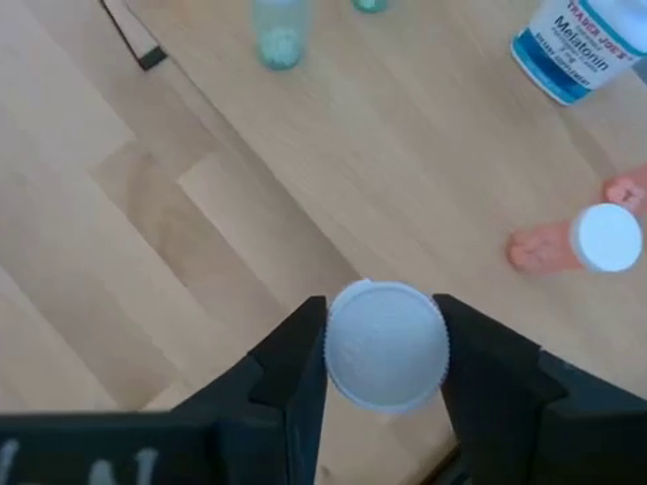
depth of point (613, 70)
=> 19.3 cm.
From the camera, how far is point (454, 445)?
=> 35.2 cm.
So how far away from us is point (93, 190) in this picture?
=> 35.5 cm.
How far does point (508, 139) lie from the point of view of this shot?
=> 22.8 cm.
